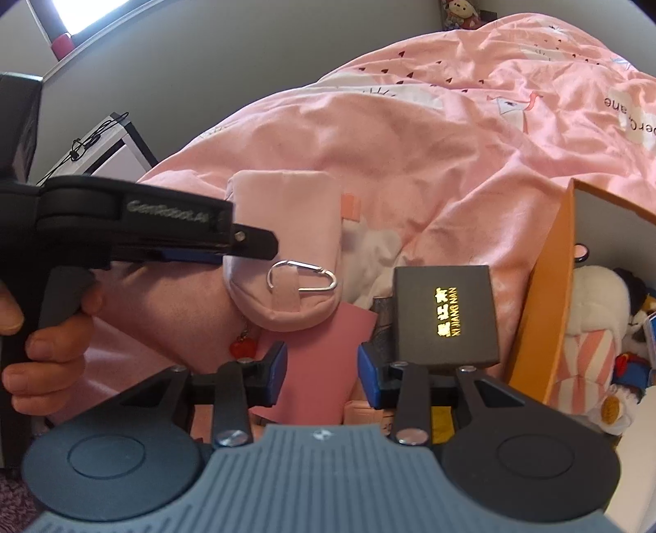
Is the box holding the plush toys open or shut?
Open
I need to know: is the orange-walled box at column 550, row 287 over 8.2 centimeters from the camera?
Yes
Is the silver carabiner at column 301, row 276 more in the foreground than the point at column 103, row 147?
Yes
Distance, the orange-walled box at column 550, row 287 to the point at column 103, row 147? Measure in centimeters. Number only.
77.5
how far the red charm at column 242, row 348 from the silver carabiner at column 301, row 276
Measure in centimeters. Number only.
7.5
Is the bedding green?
No, it's pink.
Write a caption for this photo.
A gripper reaches toward a pink pouch, a dark box and a box of soft toys on pink bedding.
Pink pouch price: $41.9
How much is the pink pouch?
$41.9
